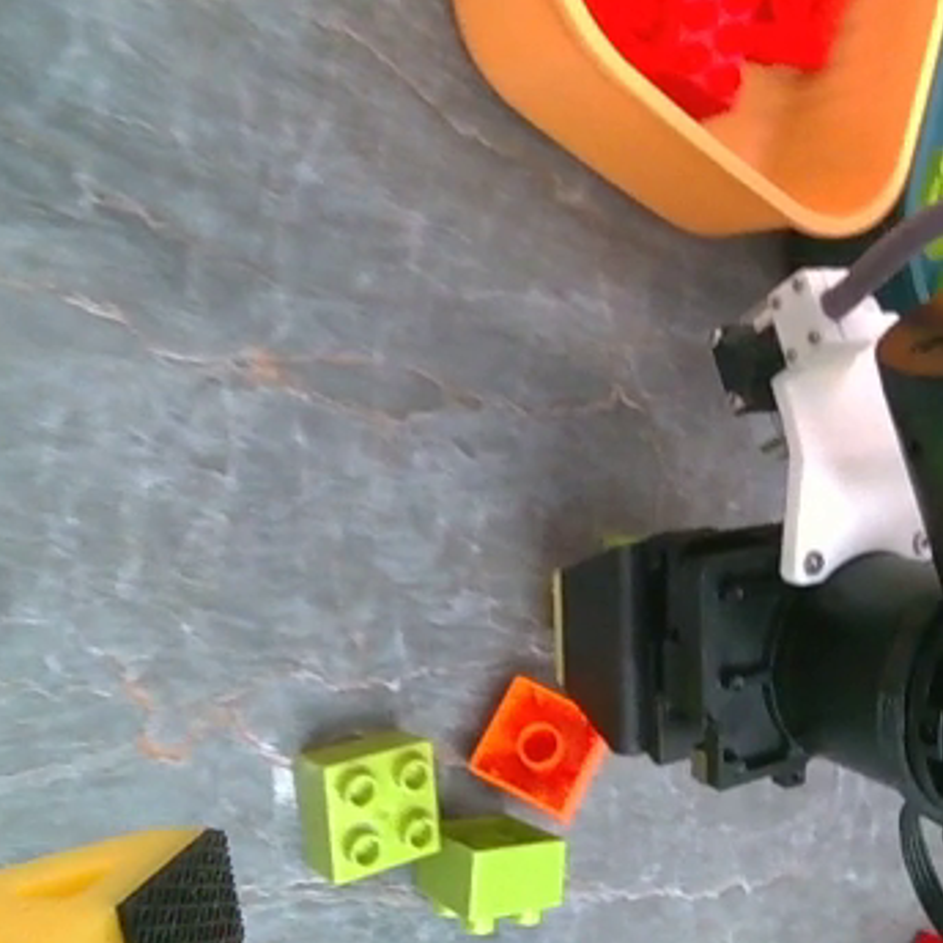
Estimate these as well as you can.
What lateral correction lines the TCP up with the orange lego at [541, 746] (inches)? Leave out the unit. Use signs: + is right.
-1.1
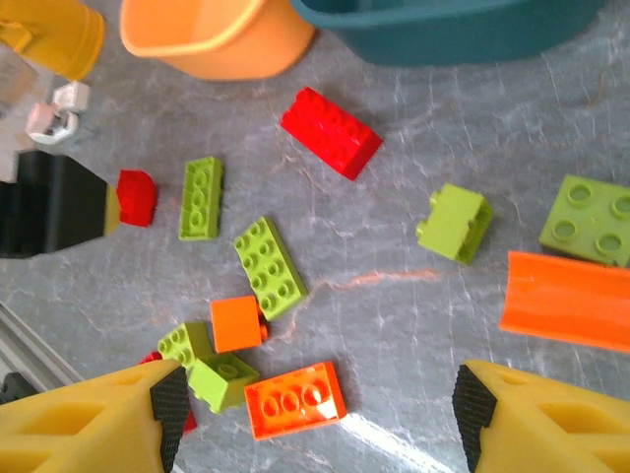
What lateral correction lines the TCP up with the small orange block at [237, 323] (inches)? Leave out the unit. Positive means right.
-2.1
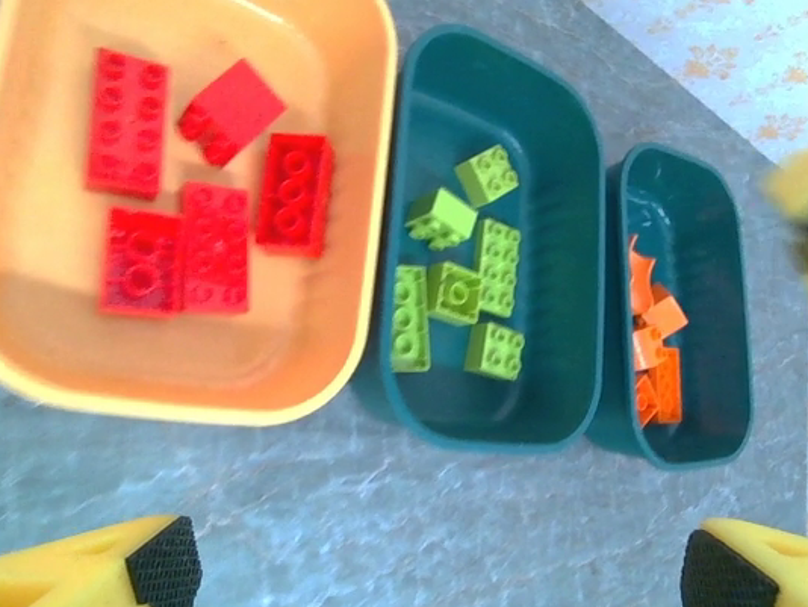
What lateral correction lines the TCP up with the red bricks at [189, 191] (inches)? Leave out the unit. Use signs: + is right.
-4.8
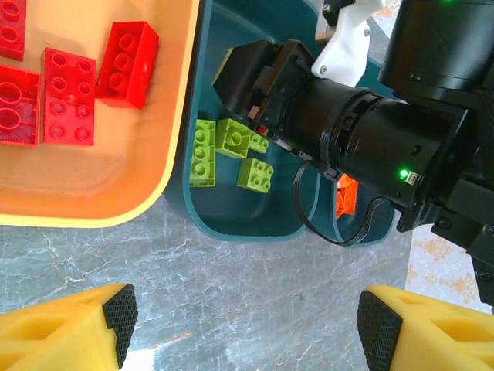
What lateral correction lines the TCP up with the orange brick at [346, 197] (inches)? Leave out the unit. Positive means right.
5.8
